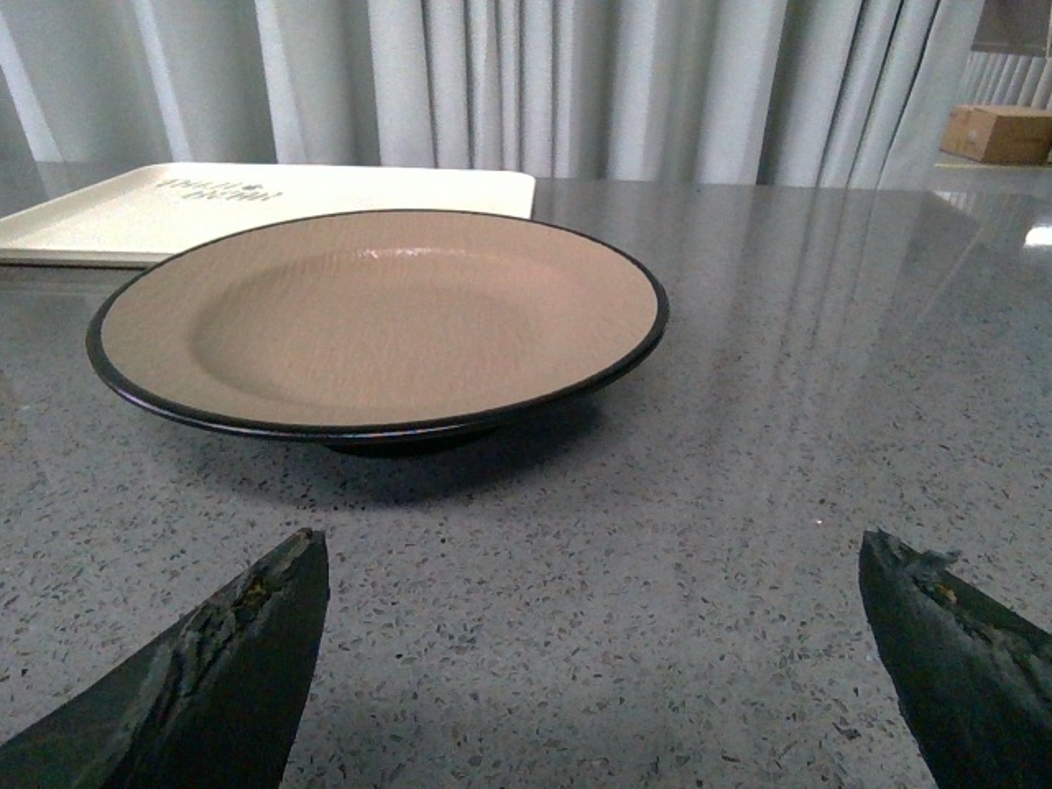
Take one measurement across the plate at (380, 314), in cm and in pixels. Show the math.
True span: about 20.0 cm
Opposite edges: (87, 332), (663, 332)
Span in pixels = 663 - 87 = 576 px
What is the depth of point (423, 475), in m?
0.239
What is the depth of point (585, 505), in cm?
22.6
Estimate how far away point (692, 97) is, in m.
0.677
